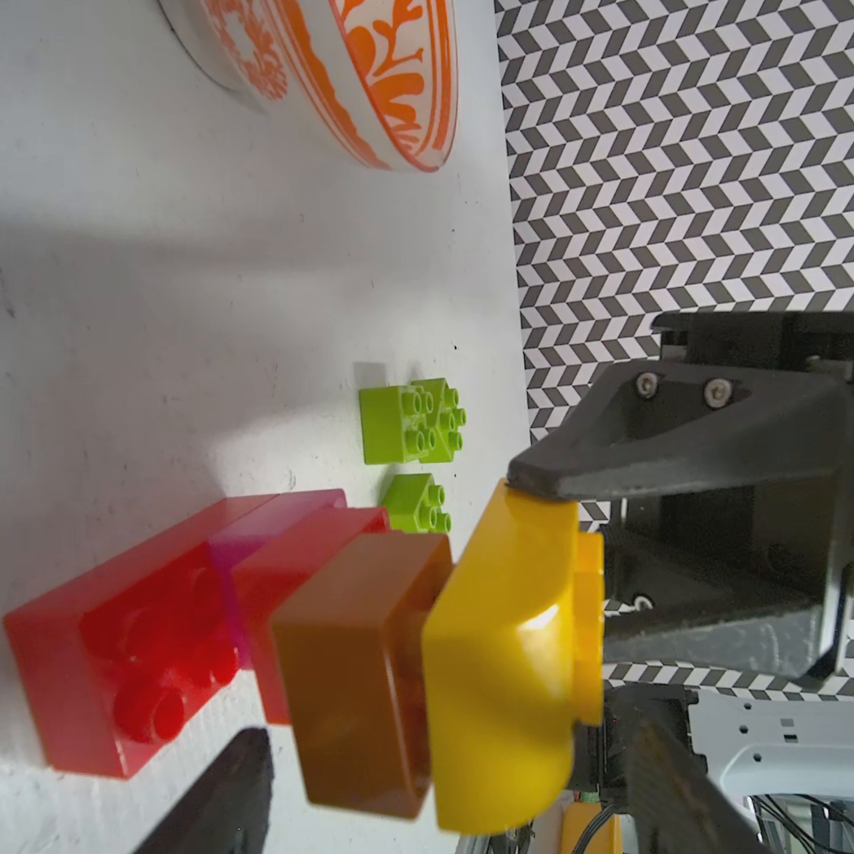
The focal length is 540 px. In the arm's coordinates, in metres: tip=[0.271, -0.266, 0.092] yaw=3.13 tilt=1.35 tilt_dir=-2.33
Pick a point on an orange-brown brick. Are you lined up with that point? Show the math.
Orange-brown brick: at (355, 662)
Spot straight below the gripper: (193, 723)
Gap right in the image ≈ -0.021 m (measured parallel to the ground, though from here the point appears right of the landing spot)
Gap up in the image ≈ 0.013 m
Image right, in the arm's axes = (cos(yaw), sin(yaw)) = (cos(3.13), sin(3.13)) = (-1.000, 0.012)
Image up, in the arm's axes = (-sin(yaw), cos(yaw)) = (-0.012, -1.000)
Move = gap right × image right + gap up × image up = -0.021 × (-1.000, 0.012) + 0.013 × (-0.012, -1.000) = (0.021, -0.013) m
Goal = tip + move = (0.271, -0.266) + (0.021, -0.013) = (0.292, -0.279) m
Distance to move = √(0.021² + (-0.013)²) = 0.025 m
Lined up (within 0.02 m)? 0.025 ≥ 0.02, so no
